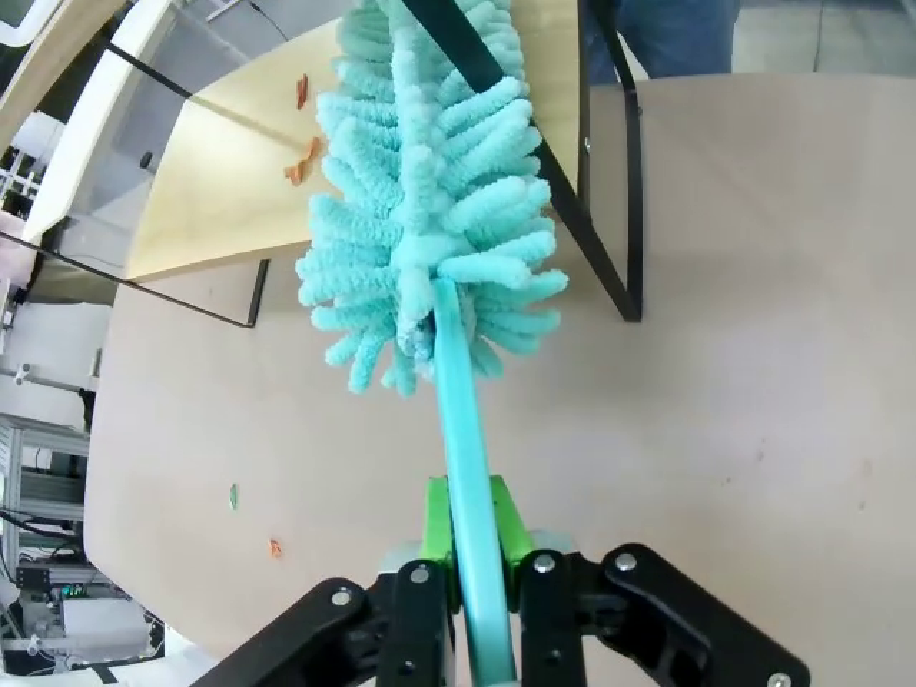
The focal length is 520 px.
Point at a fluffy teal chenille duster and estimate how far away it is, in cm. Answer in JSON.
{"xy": [431, 161], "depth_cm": 13.8}
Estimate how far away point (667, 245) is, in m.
0.33
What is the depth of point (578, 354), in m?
0.36
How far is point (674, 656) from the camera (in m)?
0.08
